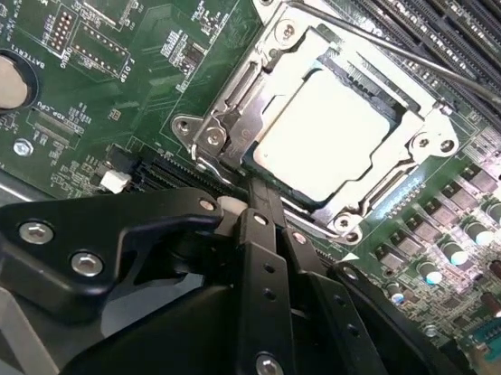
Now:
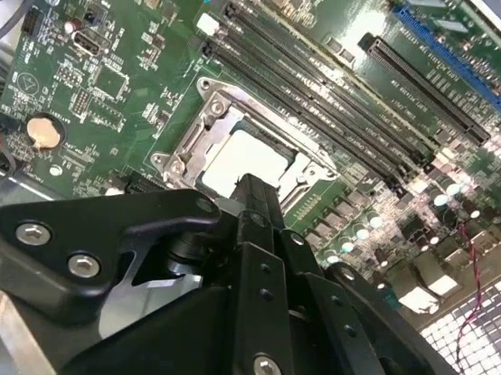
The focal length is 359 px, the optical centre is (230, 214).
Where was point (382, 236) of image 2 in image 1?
out of view
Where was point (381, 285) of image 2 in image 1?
[500, 314]
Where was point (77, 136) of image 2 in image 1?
[56, 91]
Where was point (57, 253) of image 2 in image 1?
on the gripper
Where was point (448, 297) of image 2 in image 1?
out of view
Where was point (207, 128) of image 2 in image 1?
[267, 70]
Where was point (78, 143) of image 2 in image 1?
[57, 102]
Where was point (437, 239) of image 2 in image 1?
out of view
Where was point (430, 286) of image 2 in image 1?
out of view
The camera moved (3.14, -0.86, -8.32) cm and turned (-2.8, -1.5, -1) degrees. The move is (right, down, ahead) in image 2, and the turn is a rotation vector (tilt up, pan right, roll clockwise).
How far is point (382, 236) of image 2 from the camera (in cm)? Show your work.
Same point in image 1: out of view, so can't triangulate
Depth ≈ 25.5 cm
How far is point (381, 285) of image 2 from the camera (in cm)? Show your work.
Same point in image 1: (500, 314)
Lens distortion: small
Corrected for the turn = (500, 314) rotated by (2.8, 1.5, 1) degrees = (510, 302)
Shift in x = 510 - 381 = 129 px
Pixels from centre = 510 - 230 = 280 px
Depth = (focal length × move right - pixels from centre × move ahead) / shift = (359 × 3.14 - 280 × (-8.32)) / 129 = (1127.26 - (-2329.6)) / 129 = 3456.86 / 129 = 26.8 cm
